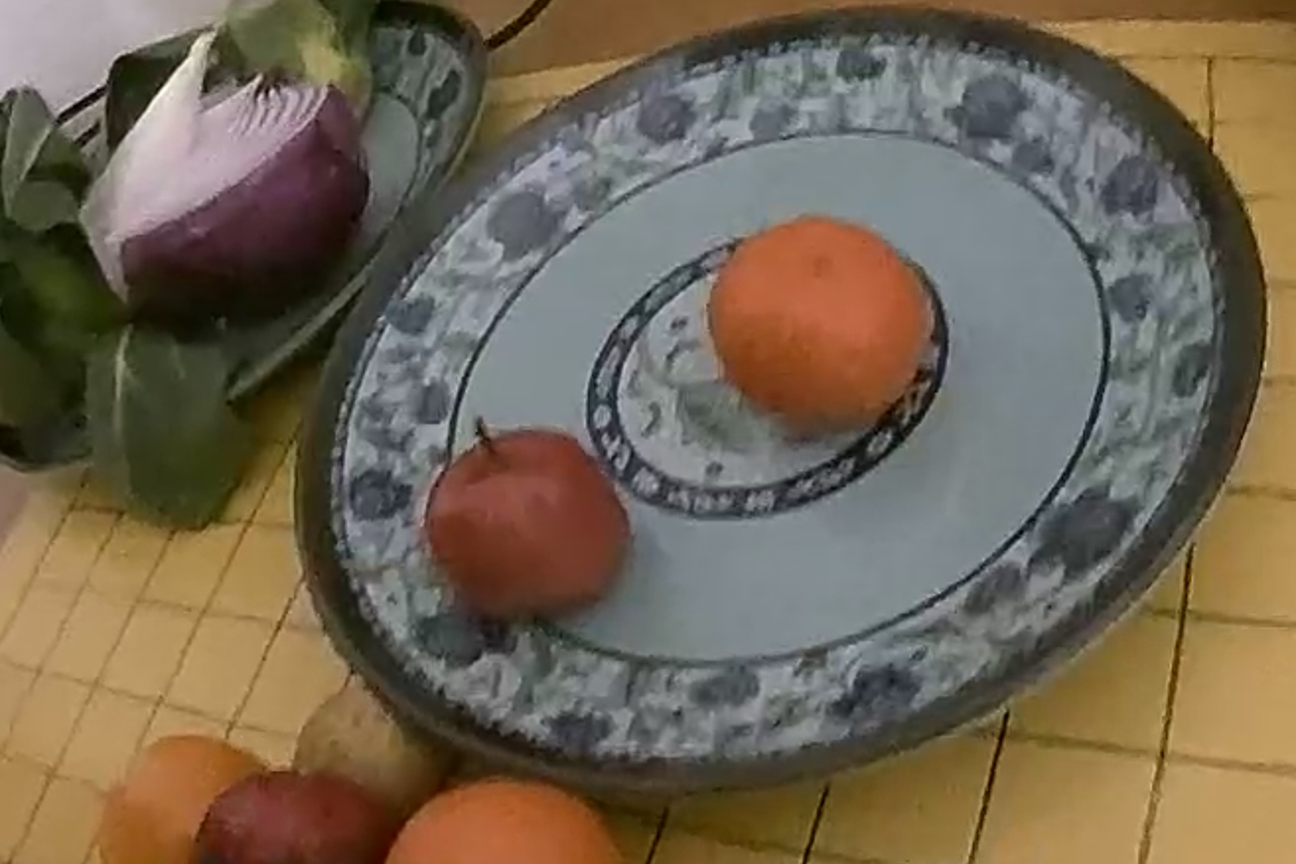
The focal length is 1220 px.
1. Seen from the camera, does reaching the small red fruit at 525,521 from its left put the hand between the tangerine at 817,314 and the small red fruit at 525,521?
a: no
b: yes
a
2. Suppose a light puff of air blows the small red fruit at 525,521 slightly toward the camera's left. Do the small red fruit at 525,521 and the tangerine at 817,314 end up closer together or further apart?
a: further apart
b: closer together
a
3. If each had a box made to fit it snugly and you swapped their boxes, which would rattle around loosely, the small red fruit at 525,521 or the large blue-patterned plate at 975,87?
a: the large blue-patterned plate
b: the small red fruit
b
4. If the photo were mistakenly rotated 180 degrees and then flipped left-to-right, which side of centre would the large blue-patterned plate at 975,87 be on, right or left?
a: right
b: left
a
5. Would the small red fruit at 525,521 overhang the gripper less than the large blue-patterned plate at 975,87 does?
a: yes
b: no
a
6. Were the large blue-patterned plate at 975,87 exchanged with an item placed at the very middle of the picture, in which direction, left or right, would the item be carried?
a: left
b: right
b
